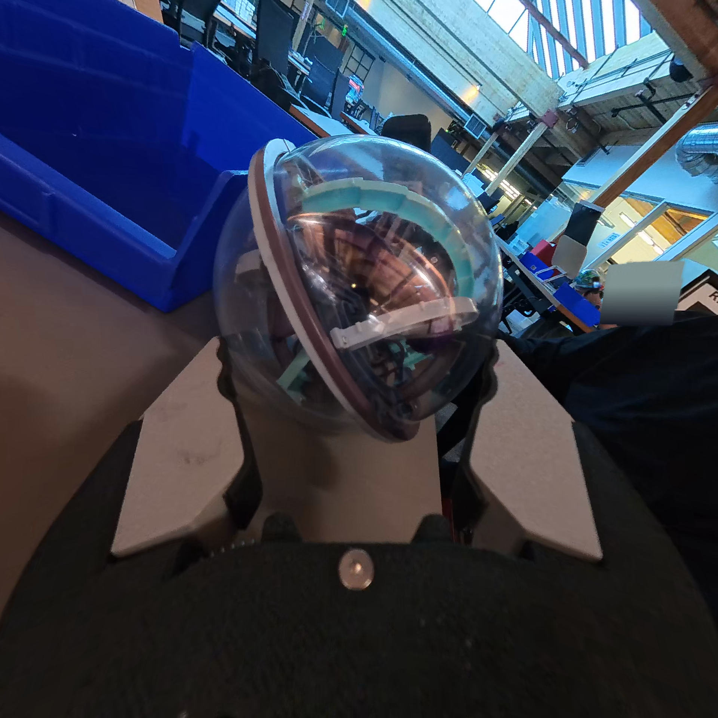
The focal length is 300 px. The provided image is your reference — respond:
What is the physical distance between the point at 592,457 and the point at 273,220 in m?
0.110

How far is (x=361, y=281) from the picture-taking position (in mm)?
107

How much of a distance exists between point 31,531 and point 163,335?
10.9 cm

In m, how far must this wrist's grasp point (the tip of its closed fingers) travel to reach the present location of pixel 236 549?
0.113

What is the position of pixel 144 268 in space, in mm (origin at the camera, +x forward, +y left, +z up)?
(160, 113, 48)

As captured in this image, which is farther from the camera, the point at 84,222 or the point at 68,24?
the point at 68,24

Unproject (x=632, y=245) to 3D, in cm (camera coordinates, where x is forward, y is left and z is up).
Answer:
(482.4, -438.0, 182.3)

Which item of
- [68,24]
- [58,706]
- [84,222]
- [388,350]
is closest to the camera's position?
[58,706]

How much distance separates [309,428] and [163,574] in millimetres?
146

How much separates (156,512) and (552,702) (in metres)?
0.071

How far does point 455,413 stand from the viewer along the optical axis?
54.7 centimetres

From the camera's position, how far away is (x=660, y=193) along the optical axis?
435.9cm

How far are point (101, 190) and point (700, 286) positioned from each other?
3.965 ft

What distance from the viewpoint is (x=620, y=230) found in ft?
16.040

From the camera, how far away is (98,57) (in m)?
0.250

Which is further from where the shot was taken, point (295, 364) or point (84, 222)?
point (84, 222)

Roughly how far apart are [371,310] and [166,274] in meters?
0.121

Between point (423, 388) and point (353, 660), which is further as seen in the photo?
point (423, 388)

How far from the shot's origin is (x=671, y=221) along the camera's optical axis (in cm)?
446.2

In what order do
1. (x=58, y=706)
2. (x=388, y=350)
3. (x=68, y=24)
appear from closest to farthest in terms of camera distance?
(x=58, y=706)
(x=388, y=350)
(x=68, y=24)

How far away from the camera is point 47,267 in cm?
17.1

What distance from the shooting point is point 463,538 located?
0.947 feet

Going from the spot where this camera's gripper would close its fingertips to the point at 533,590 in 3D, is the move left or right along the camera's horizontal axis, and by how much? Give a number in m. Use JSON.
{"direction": "right", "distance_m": 0.028}

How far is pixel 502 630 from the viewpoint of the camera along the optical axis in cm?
4.3

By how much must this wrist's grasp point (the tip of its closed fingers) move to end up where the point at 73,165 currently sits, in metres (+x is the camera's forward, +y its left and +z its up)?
(0.086, 0.226, 0.138)

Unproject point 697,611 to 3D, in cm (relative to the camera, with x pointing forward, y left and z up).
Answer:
(4.8, -5.4, -4.1)

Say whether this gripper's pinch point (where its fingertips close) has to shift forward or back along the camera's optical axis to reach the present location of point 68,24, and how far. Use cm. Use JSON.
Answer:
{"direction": "forward", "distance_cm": 7.1}
